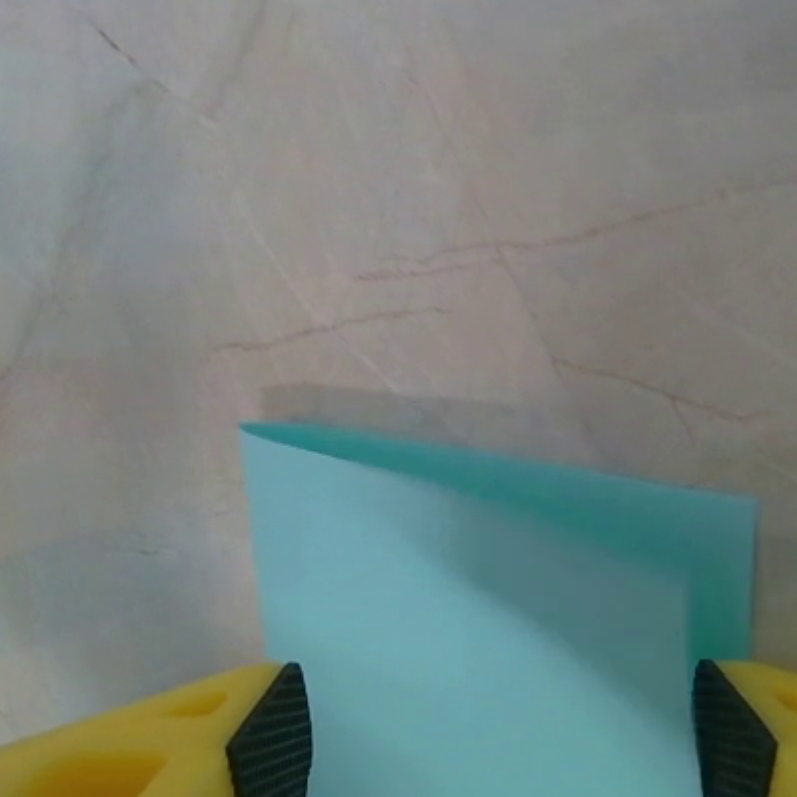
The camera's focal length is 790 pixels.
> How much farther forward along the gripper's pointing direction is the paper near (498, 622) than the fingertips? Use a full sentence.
The along-axis distance from the fingertips to the paper works out to 2.5 centimeters.
